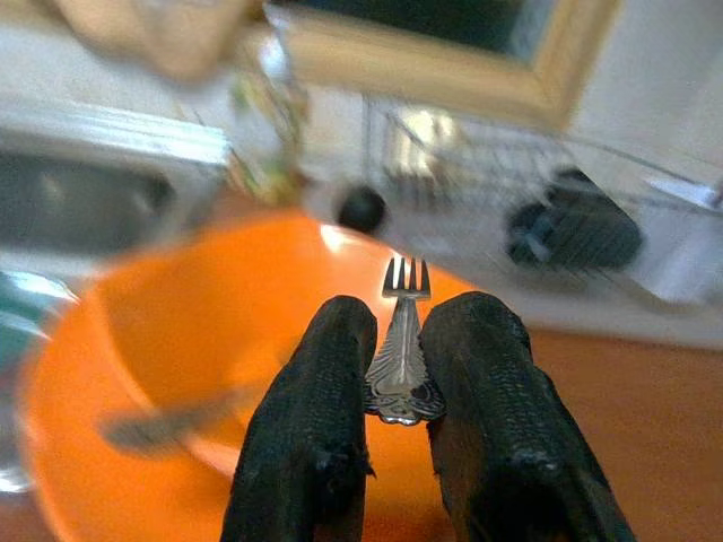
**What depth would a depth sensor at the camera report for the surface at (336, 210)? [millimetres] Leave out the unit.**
413

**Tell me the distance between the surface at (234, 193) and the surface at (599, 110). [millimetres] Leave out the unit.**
518

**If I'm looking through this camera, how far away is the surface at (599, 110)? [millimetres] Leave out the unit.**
641

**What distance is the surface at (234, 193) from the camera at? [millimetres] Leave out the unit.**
508

